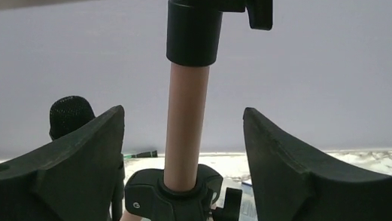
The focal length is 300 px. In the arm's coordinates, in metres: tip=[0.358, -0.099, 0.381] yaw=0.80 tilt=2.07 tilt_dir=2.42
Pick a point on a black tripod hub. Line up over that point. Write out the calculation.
Black tripod hub: pixel (175, 201)
Going straight down, the gripper lands at: (183, 114)
Gap right in the image ≈ 0.001 m
Gap up in the image ≈ -0.008 m
Image right, in the arm's axes = (cos(yaw), sin(yaw)) = (cos(0.80), sin(0.80)) = (0.697, 0.717)
Image up, in the arm's axes = (-sin(yaw), cos(yaw)) = (-0.717, 0.697)
Move = gap right × image right + gap up × image up = 0.001 × (0.697, 0.717) + (-0.008) × (-0.717, 0.697) = (0.006, -0.005) m
Goal = tip + move = (0.358, -0.099) + (0.006, -0.005) = (0.364, -0.104) m
Length of the move = √(0.006² + (-0.005)²) = 0.008 m
Lined up before moving (within 0.02 m)? 0.008 < 0.02, so yes
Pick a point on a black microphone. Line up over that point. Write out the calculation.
Black microphone: pixel (70, 114)
Going straight down, the gripper lands at: (183, 114)
Gap right in the image ≈ -0.111 m
Gap up in the image ≈ 0.128 m
Image right, in the arm's axes = (cos(yaw), sin(yaw)) = (cos(0.80), sin(0.80)) = (0.697, 0.717)
Image up, in the arm's axes = (-sin(yaw), cos(yaw)) = (-0.717, 0.697)
Move = gap right × image right + gap up × image up = -0.111 × (0.697, 0.717) + 0.128 × (-0.717, 0.697) = (-0.169, 0.010) m
Goal = tip + move = (0.358, -0.099) + (-0.169, 0.010) = (0.189, -0.089) m
Length of the move = √((-0.169)² + 0.010²) = 0.169 m
Lined up before moving (within 0.02 m)? 0.169 ≥ 0.02, so no
